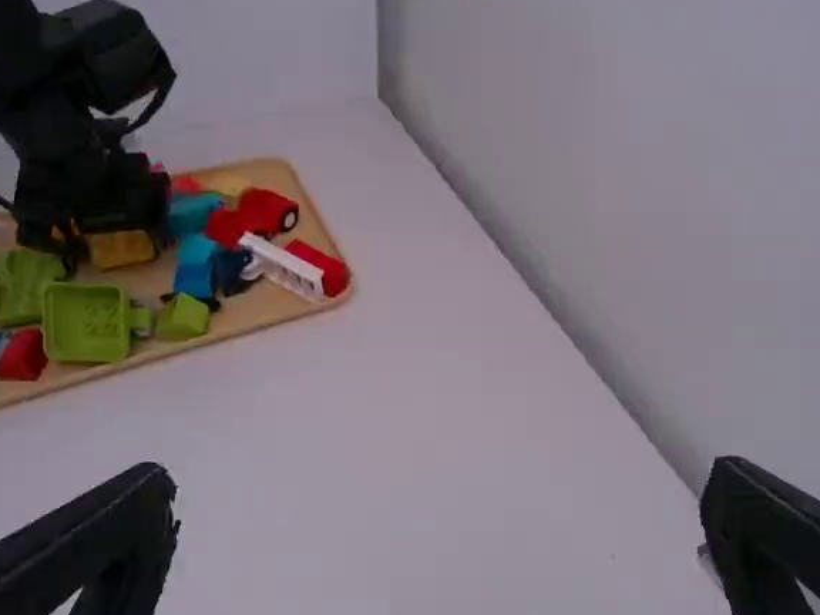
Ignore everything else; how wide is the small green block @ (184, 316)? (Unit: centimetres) About 4.4 centimetres
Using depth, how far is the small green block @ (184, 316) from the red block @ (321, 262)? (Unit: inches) About 5.1 inches
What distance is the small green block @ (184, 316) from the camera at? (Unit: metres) About 0.487 metres
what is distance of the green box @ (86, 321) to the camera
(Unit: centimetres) About 47.1 centimetres
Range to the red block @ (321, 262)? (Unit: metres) About 0.537 metres
